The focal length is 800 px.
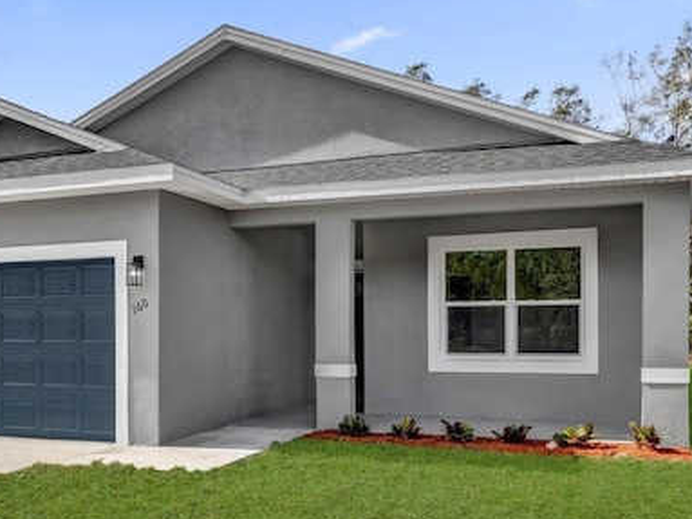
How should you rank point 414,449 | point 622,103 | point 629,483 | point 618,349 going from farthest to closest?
point 622,103 → point 618,349 → point 414,449 → point 629,483

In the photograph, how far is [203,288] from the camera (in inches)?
396

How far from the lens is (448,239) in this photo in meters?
11.4

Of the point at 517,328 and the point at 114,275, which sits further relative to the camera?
the point at 517,328

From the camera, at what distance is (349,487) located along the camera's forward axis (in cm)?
695

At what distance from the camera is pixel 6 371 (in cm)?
978

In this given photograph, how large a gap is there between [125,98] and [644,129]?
1894cm

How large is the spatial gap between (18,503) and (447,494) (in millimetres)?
3488

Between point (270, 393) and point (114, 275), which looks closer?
point (114, 275)

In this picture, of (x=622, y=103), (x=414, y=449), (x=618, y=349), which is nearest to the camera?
(x=414, y=449)

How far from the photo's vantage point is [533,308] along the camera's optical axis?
11183mm

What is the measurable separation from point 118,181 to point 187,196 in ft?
3.56

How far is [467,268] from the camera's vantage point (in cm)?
1142

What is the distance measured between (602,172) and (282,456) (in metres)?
4.63

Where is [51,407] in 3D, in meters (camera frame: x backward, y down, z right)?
(-9.56, 1.83, -3.63)

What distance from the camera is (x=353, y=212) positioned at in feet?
33.5

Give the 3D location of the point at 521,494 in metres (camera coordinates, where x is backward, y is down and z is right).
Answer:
(-6.82, 1.94, 1.43)

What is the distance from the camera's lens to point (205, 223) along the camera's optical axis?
10127 mm

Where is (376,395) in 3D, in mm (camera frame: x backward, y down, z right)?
(-11800, 1975, 431)

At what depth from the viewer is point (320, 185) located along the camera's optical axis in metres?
9.82

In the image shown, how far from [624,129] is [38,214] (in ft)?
72.6

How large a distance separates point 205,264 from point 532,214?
452 centimetres

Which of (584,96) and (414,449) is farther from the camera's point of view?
(584,96)
